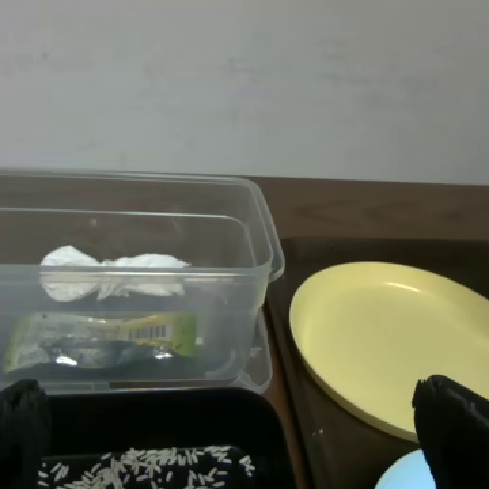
The gap from the gripper tips to the pale-yellow plate at 393,326 is around 300 mm.
